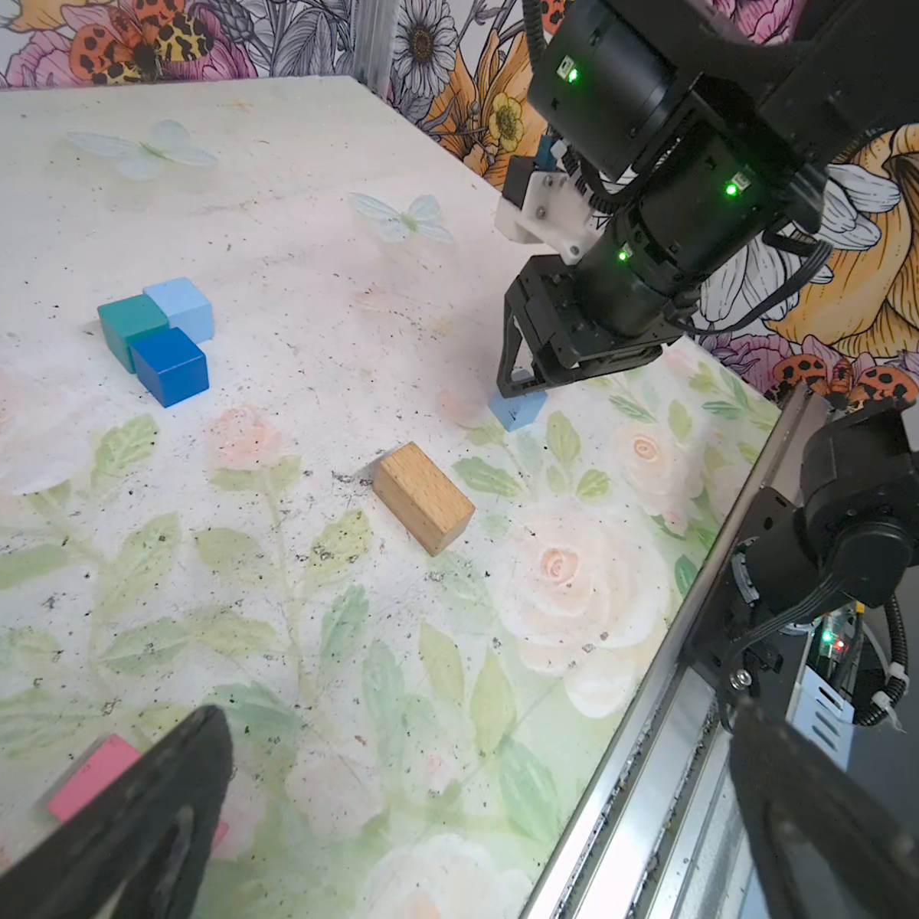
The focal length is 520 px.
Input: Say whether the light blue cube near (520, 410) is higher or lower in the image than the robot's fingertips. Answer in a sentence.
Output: The light blue cube near (520, 410) is higher in the image.
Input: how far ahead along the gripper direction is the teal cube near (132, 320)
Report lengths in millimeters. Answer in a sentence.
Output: The forward distance from the fingertips along the gripper's axis to the teal cube near (132, 320) is 263 millimeters.
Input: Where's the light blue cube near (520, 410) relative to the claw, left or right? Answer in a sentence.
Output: The lateral correction needed for the light blue cube near (520, 410) is to the right.
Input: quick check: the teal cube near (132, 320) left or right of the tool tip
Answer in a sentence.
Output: To reach the teal cube near (132, 320), the hand has to go left.
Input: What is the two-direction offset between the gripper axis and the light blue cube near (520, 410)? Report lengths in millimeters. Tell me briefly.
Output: Shift 32 millimeters to the right and 69 millimeters down.
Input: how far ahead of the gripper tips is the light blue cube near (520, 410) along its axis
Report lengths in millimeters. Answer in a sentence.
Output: Ignoring sideways offset, the light blue cube near (520, 410) is ahead of the fingertips along the approach axis by 303 millimeters.
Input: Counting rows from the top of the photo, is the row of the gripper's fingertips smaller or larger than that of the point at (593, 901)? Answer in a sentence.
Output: The row number is smaller for the gripper's fingertips.
